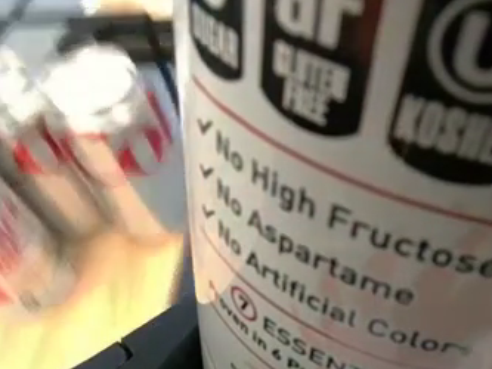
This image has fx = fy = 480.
the white can at pixel (x=113, y=126) major axis length (meters) ... 0.14
